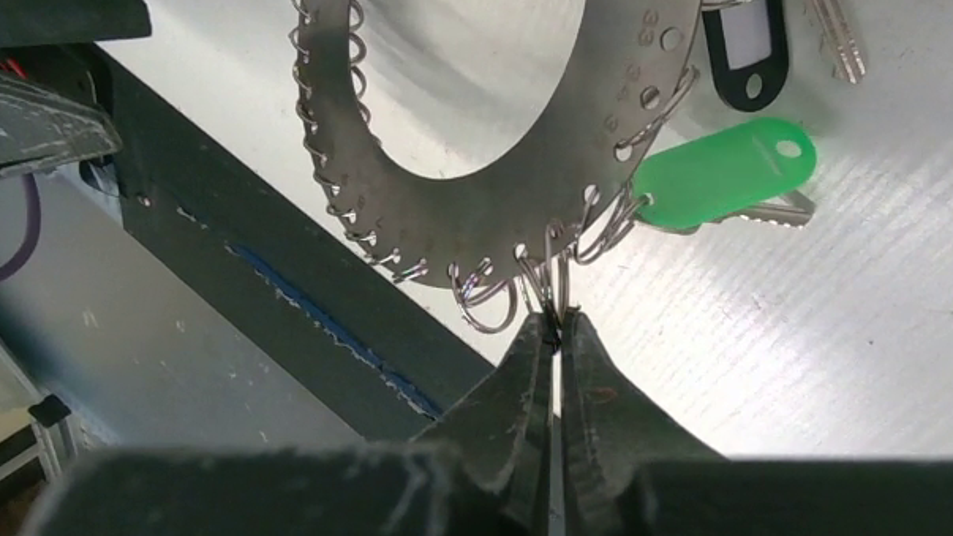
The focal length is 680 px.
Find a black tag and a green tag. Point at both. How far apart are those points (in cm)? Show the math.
Black tag: at (760, 78), depth ≈ 17.1 cm
Green tag: at (751, 162), depth ≈ 16.8 cm
Gap in the image plane ≈ 2.2 cm
Depth gap = 17.1 − 16.8 = 0.3 cm
Distance = √(gap in the image plane² + depth gap²) = √(2.2² + 0.3²) = 2.2 cm
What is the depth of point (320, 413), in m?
0.393
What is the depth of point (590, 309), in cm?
24.3
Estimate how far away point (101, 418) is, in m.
0.629
